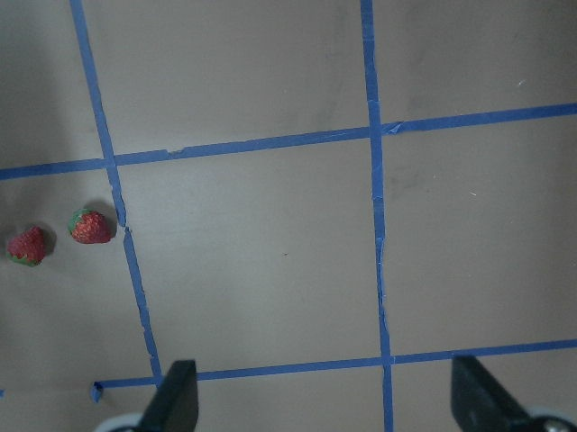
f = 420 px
38 cm forward along the gripper axis — would that still leave it short of the strawberry @ (27, 247)? Return a boolean.
Answer: false
For the strawberry @ (27, 247), what's the left/right correction for the gripper? Answer in cm. Roughly is fine.
Answer: 25 cm to the left
